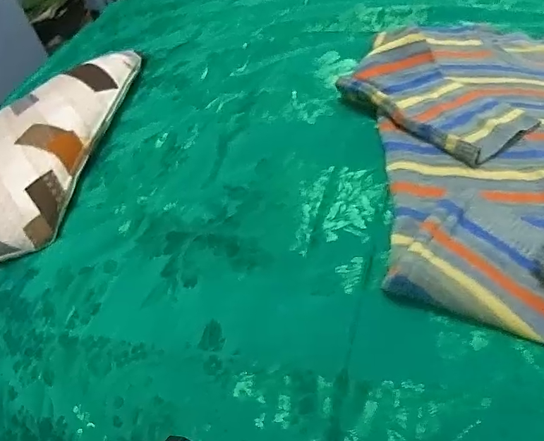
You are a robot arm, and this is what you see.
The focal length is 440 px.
Determine the additional camera distance of the spot at pixel <194, 26> over the spot at pixel <443, 14>.
(a) 11 centimeters
(b) 4 centimeters
(c) 7 centimeters
(d) 19 centimeters
Answer:
d
what depth is the spot at pixel <27, 218> at
(a) 10 centimeters
(b) 41 centimeters
(c) 82 centimeters
(d) 20 centimeters
Answer:
b
Quick one: the spot at pixel <350, 324> nearer the lens than the spot at pixel <412, 78>?
(a) Yes
(b) No
Answer:
a
I'd like the distance from the camera to the spot at pixel <228, 238>.
(a) 49 centimeters
(b) 33 centimeters
Answer:
b
